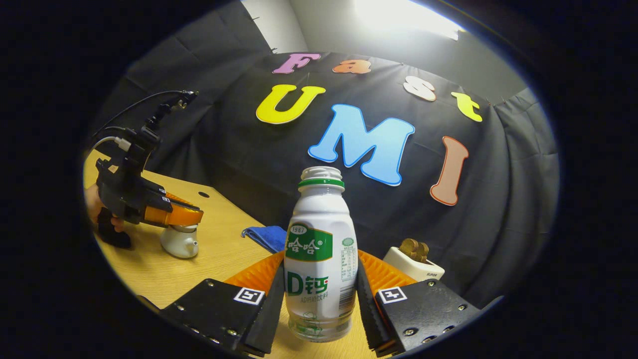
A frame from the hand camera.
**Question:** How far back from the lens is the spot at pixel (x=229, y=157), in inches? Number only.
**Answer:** 25.6

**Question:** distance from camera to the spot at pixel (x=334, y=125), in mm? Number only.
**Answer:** 570

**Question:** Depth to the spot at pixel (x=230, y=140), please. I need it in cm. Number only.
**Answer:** 65.5

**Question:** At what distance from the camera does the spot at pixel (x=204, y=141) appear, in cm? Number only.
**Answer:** 62.3

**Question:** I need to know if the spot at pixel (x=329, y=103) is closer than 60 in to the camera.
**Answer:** yes

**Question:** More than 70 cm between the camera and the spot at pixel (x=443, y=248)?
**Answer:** no

